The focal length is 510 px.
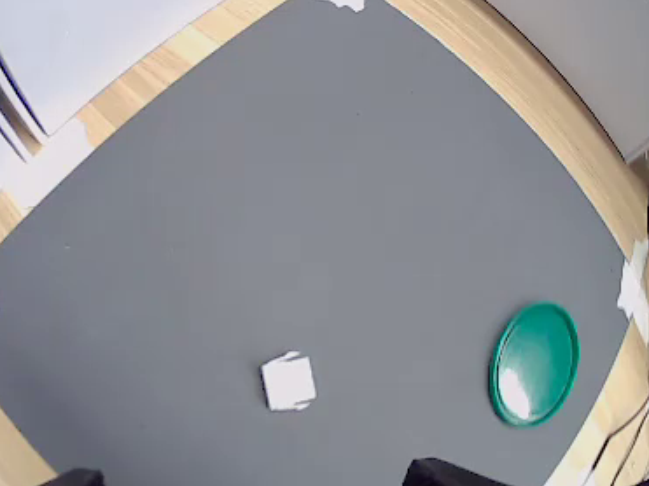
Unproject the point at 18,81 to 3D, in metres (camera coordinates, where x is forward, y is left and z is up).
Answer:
(0.200, 0.154, 0.083)

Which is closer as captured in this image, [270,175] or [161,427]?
[161,427]

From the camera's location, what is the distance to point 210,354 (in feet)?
0.826

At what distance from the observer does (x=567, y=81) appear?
36.4 centimetres

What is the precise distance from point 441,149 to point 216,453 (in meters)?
0.231

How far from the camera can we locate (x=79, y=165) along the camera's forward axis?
0.872 ft

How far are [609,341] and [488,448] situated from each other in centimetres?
14.4

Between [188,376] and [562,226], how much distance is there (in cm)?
27.4

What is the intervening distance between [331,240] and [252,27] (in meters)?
0.158

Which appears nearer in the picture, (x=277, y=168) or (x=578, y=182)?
(x=277, y=168)

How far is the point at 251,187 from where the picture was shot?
281 millimetres

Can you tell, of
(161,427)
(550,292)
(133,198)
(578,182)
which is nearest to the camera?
(161,427)

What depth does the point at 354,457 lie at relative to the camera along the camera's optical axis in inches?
9.79

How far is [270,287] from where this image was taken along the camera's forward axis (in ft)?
0.876

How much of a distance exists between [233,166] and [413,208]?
11.0cm

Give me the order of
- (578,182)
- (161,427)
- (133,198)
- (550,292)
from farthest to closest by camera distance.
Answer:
(578,182) > (550,292) > (133,198) > (161,427)

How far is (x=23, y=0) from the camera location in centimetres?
16.0

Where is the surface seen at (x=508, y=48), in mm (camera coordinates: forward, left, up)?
(356, -168, 162)

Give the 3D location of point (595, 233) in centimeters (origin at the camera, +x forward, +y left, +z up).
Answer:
(32.3, -22.7, 0.3)

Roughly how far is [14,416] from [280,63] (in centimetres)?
28.2

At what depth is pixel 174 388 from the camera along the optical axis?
0.243 meters

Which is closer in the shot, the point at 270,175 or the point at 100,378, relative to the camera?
the point at 100,378

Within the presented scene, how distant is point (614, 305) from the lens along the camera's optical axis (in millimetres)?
310
